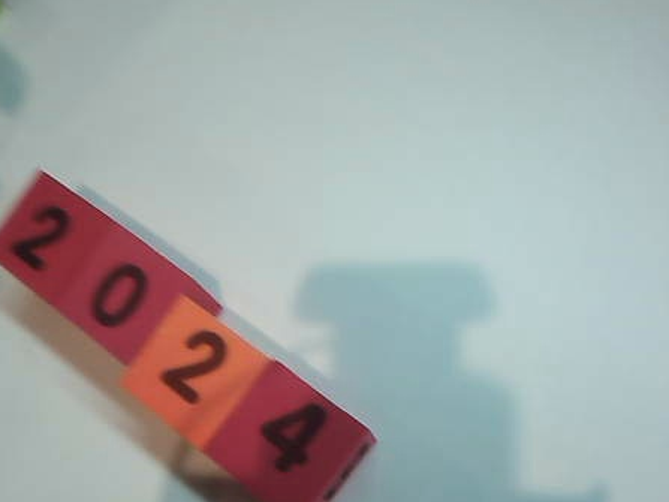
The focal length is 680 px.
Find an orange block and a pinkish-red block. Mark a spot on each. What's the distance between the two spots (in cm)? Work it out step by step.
Orange block: at (195, 369), depth ~ 29.9 cm
Pinkish-red block: at (289, 444), depth ~ 28.3 cm
Offset in the image plane ~ 5.0 cm
Depth offset = 29.9 - 28.3 = 1.6 cm
Distance = sqrt(offset in the image plane**2 + depth offset**2) = sqrt(5.0**2 + 1.6**2) = 5.2 cm
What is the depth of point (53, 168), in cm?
40.0
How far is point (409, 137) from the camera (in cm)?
34.8
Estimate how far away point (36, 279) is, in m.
0.33
